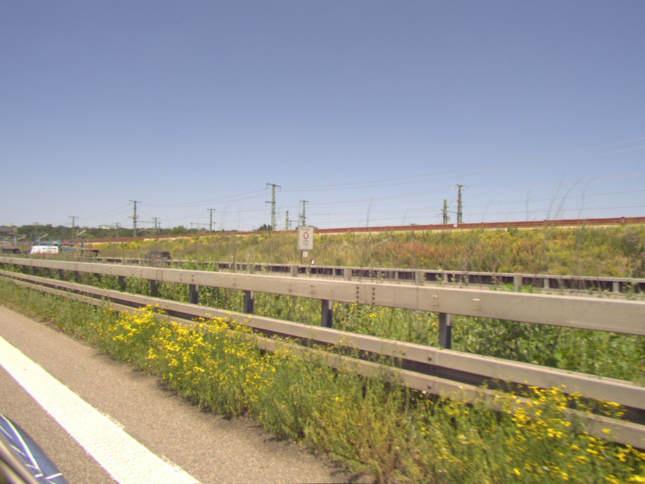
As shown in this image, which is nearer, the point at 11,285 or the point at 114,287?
the point at 114,287

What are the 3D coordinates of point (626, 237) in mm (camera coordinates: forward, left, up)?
(21961, -17196, 236)

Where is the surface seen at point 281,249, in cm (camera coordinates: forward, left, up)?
(4211, 423, -80)

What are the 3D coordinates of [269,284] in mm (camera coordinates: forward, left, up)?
(8323, 1079, -857)

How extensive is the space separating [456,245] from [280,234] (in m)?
23.8

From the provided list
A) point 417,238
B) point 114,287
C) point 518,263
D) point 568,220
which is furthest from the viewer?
point 417,238

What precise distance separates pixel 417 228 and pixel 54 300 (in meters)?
33.1

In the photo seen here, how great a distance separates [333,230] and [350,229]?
2500 mm

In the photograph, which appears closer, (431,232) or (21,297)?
(21,297)

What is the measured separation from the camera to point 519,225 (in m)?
31.9

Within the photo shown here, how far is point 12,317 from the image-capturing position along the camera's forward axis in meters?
8.96

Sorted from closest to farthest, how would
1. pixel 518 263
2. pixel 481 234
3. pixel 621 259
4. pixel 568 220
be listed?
1. pixel 621 259
2. pixel 518 263
3. pixel 568 220
4. pixel 481 234

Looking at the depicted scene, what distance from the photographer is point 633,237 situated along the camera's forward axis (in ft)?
70.8

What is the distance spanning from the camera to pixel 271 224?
7278 centimetres

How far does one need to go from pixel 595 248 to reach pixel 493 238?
8134mm

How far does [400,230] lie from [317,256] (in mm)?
8670

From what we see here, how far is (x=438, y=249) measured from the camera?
29.3 m

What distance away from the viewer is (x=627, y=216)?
26993 mm

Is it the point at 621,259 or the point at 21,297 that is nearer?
the point at 21,297

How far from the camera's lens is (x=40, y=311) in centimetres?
891

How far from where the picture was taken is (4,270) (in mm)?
14212

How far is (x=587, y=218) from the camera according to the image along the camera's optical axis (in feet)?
94.2

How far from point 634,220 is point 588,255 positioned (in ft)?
25.8
